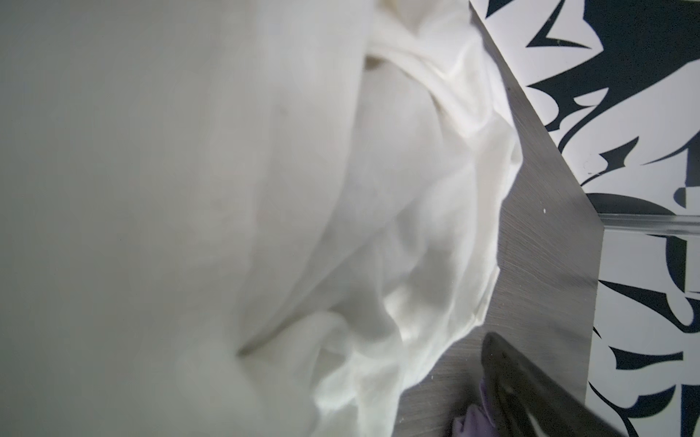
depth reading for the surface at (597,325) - 61.3 cm
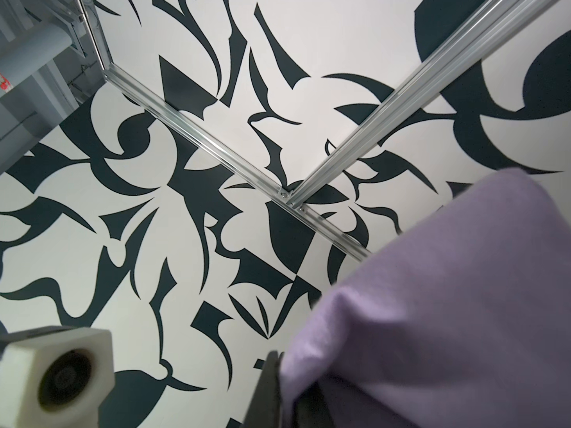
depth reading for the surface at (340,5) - 31.1 cm
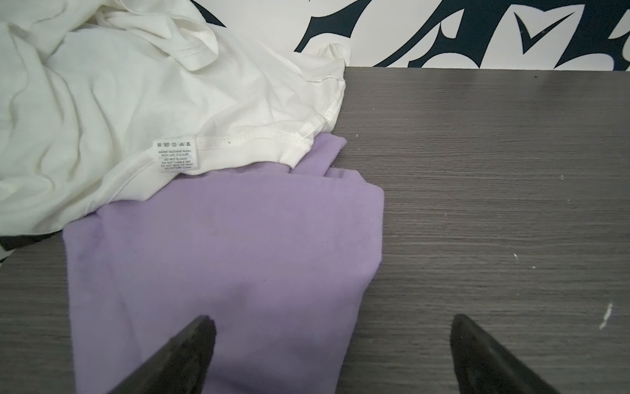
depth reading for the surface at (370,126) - 28.1 cm
